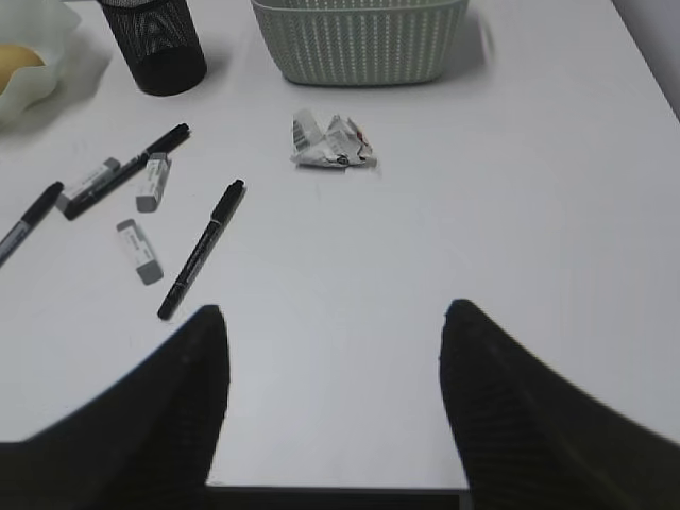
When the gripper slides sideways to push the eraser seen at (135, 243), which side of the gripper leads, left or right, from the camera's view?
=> Left.
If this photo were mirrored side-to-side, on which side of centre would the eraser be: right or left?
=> Right.
